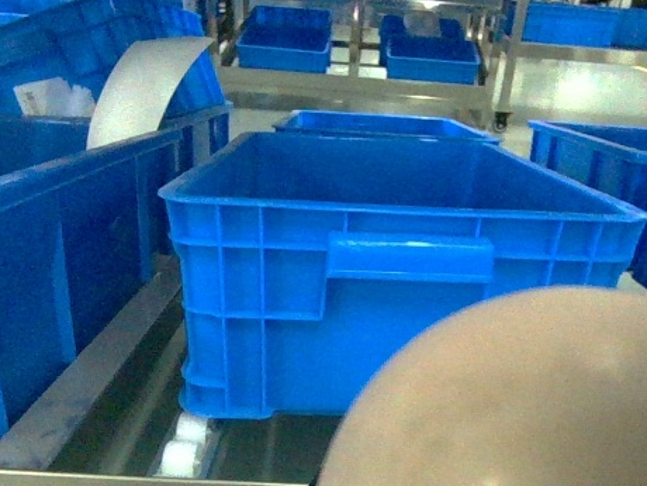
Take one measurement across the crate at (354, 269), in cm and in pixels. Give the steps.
Real span ≈ 29.8 cm
Edges: (184, 279), (632, 254)
Apparent span = √((632 − 184)² + (279 − 254)²) = 449 px
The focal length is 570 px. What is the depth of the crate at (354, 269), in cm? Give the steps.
Distance = focal length × real span / apparent span = 570 × 29.8 / 449 = 37.8 cm
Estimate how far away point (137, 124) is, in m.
0.653
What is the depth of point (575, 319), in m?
0.076
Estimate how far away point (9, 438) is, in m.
0.354
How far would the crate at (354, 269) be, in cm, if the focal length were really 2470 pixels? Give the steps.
Distance = focal length × real span / apparent span = 2470 × 29.8 / 449 = 163.9 cm
